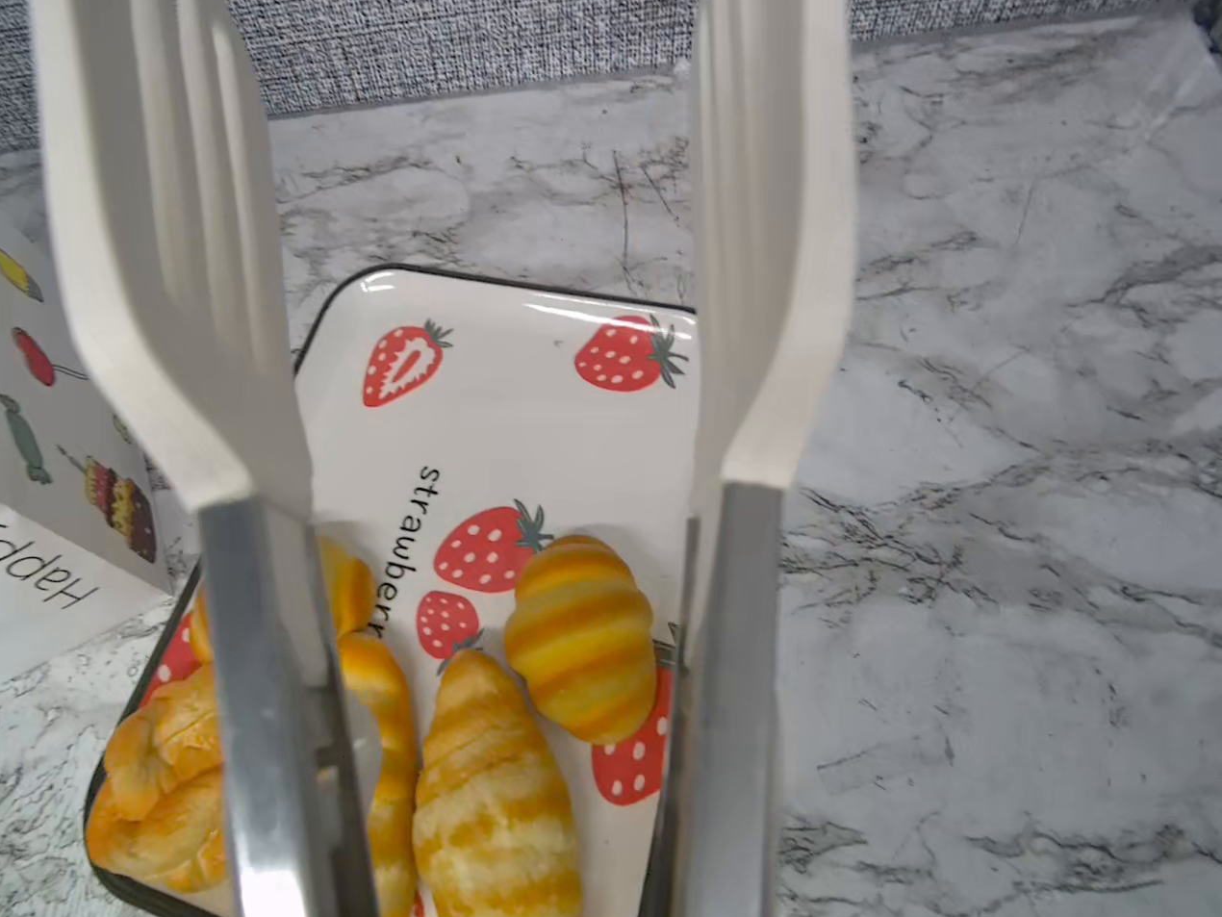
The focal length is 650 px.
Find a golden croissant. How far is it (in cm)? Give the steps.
Position in the image: (491, 826)
Opposite edges: (416, 859), (576, 833)
Size in the image = √((576 − 416)² + (859 − 833)²) = 162 px
Actual size ≈ 6.4 cm
Distance = focal length × actual size / size in the image = 650 × 6.4 / 162 = 25.7 cm
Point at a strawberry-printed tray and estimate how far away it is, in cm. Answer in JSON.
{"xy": [497, 405], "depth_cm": 38.4}
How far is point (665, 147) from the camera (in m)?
0.457
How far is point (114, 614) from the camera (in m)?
0.348
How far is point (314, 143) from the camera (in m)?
0.511
